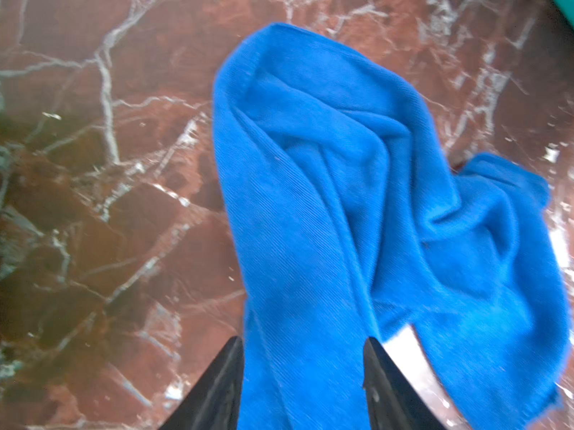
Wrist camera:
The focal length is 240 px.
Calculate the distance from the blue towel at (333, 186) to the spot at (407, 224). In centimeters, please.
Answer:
~5.3 cm
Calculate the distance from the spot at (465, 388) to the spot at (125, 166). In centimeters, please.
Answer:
~28.4 cm
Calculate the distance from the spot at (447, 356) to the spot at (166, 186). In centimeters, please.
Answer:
~23.2 cm
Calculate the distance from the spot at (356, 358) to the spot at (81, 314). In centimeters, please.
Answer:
~18.2 cm
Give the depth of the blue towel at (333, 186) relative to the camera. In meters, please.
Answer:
~0.167 m
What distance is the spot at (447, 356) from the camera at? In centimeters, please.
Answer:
~16.5 cm
